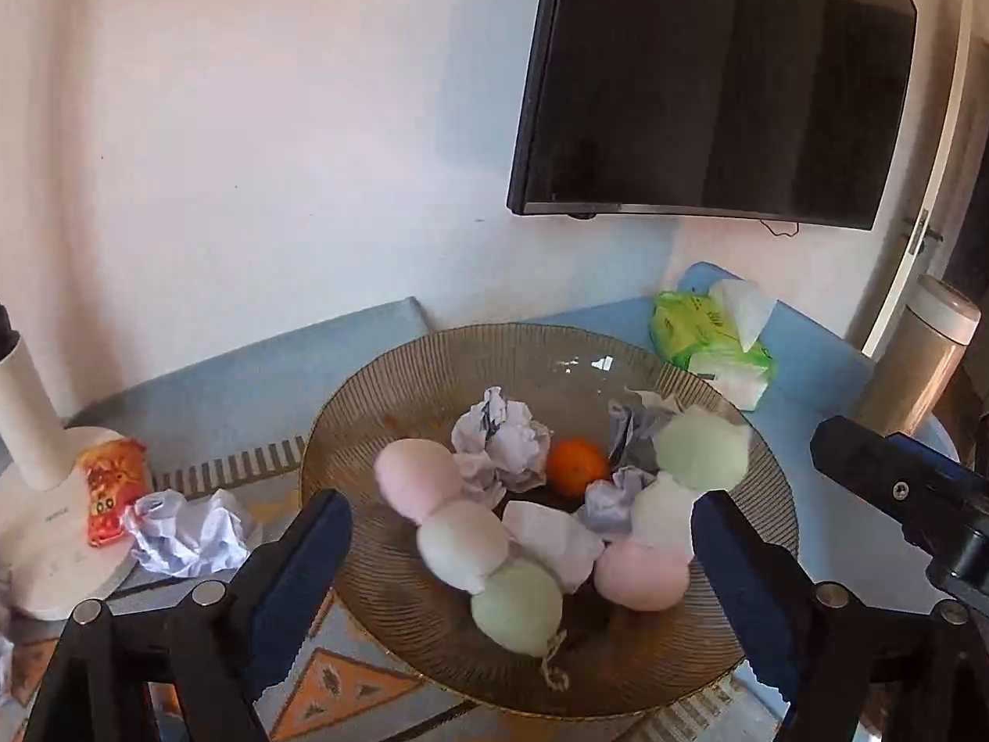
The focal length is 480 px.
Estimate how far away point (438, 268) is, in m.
0.416
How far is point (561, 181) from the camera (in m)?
0.305
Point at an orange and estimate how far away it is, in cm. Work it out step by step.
Pixel: (576, 464)
Edges: (549, 484), (599, 449)
Size in pixels = √((599 − 549)² + (484 − 449)²) = 61 px
True size ≈ 4.0 cm
Distance from the camera = focal length × true size / size in pixels = 480 × 4.0 / 61 = 31.5 cm
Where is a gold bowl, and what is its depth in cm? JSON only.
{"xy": [628, 661], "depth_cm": 20.2}
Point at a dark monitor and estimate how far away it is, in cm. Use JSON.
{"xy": [724, 48], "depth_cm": 31.1}
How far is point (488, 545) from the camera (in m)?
0.205
